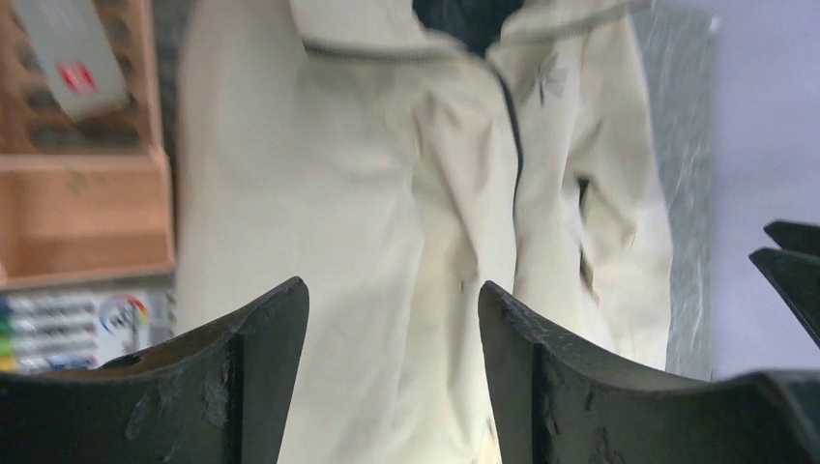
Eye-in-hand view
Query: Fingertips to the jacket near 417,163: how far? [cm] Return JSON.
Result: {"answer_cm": 21.6}
